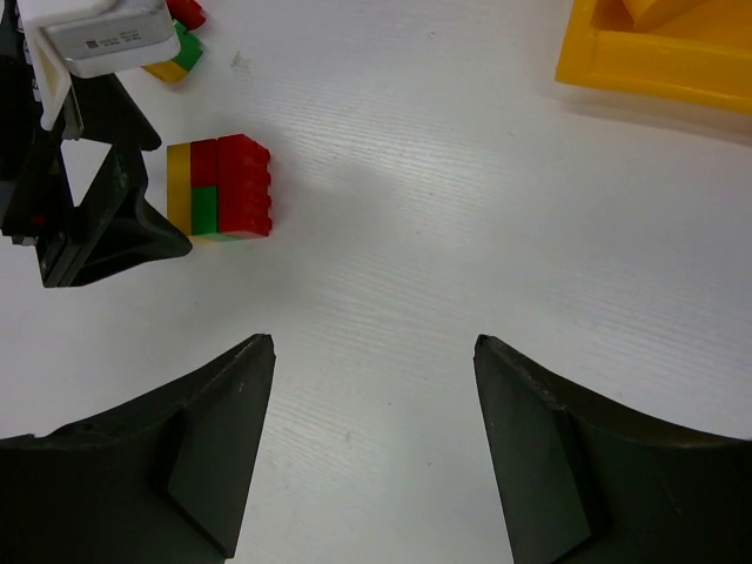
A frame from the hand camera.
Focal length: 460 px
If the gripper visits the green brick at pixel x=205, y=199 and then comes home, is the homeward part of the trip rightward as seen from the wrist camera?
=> yes
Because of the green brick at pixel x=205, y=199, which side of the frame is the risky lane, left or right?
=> left
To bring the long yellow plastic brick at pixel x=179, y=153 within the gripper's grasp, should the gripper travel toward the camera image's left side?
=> yes
